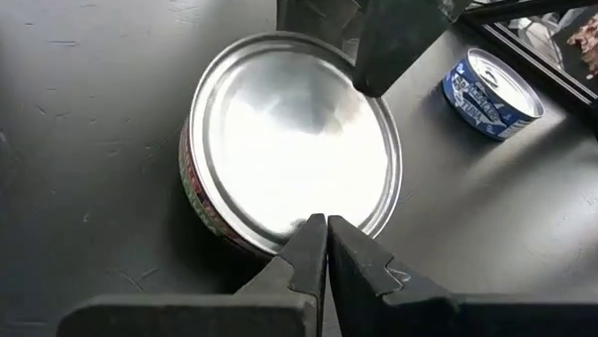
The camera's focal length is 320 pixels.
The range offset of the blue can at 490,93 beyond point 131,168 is 0.137 m.
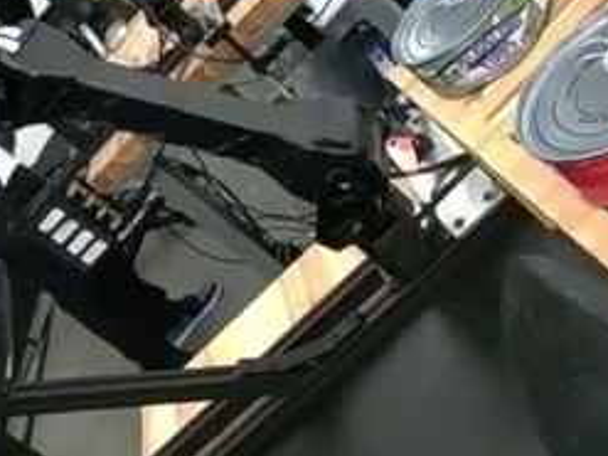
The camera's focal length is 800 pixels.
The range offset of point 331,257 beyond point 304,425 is 0.122 m.
